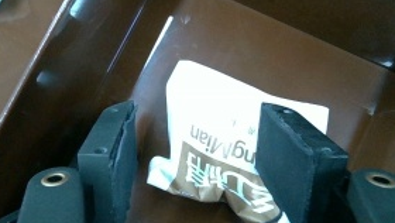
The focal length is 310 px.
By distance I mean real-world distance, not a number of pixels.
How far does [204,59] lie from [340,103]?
5.4 centimetres

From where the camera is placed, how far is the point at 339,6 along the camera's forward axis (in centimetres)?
9.9

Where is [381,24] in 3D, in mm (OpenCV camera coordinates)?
(56, -27, 99)

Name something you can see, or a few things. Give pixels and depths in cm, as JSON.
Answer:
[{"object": "white sachet", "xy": [239, 145], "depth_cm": 9.9}]

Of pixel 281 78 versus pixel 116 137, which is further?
pixel 281 78

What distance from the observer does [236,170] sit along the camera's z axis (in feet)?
0.324

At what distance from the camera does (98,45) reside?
0.323ft

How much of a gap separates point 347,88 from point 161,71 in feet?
0.231

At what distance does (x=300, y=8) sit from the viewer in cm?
10.9

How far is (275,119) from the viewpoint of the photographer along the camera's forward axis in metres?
0.086

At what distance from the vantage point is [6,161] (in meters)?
0.078

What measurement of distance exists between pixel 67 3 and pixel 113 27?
0.104ft

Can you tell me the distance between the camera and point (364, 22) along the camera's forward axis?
101 mm

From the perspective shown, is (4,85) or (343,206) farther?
(4,85)

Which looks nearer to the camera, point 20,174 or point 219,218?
point 20,174

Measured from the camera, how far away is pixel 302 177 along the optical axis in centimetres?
7.2

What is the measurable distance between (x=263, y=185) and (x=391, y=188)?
0.124 ft

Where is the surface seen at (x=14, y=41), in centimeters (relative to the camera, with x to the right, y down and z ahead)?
(-7.5, -2.9, 11.8)
